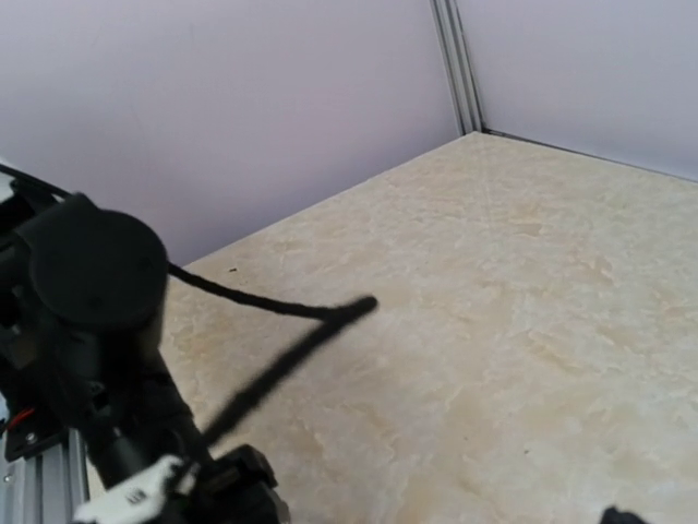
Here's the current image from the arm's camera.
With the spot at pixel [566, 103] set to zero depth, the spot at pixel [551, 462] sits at -42.6 cm.
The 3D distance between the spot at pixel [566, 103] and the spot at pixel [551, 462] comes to 59.1 cm.
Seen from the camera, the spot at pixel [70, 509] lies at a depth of 41.5 cm.
